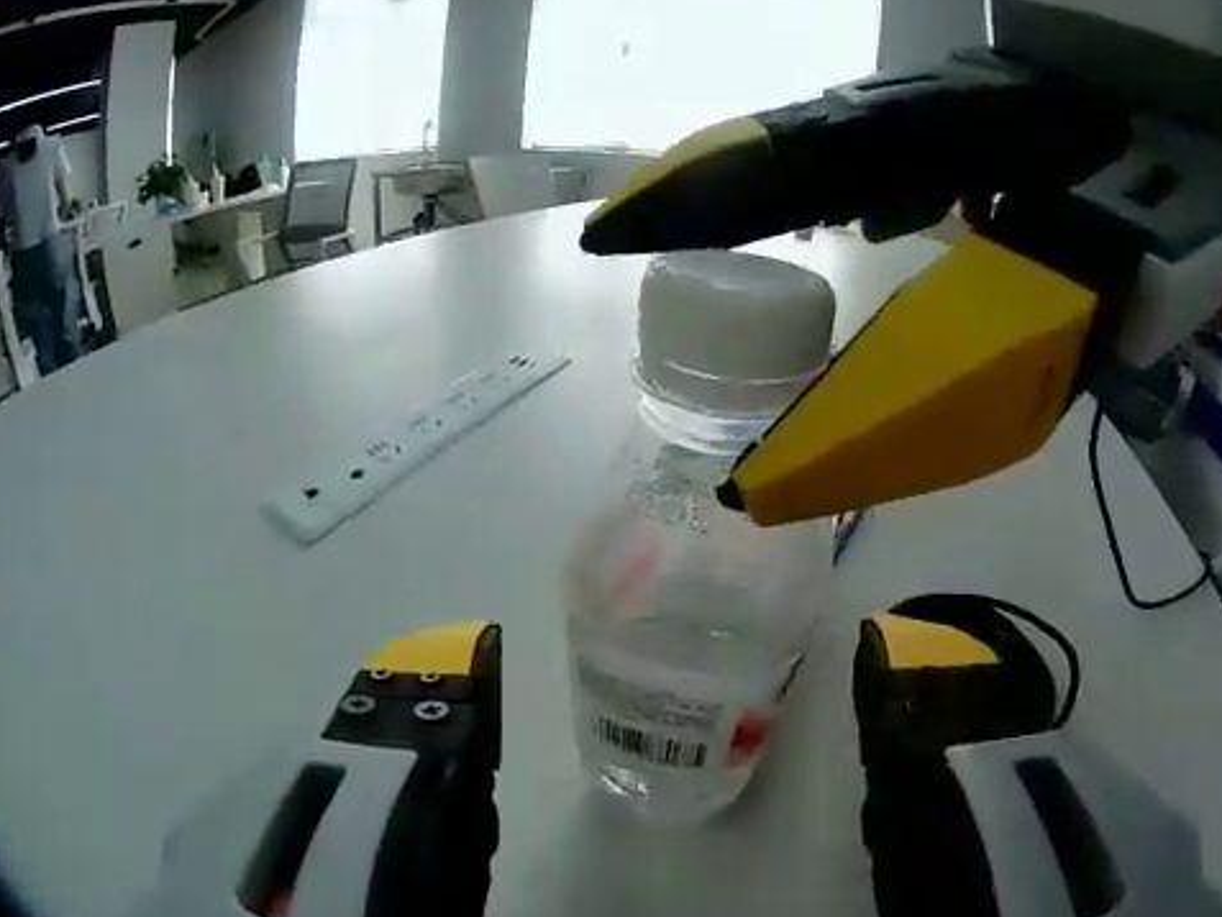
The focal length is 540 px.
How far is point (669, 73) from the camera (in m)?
2.26
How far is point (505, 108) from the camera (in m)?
2.54
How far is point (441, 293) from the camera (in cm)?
63.8
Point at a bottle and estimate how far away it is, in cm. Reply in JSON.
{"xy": [692, 600], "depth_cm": 8.9}
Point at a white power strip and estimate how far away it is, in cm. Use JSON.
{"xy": [311, 508], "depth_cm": 25.5}
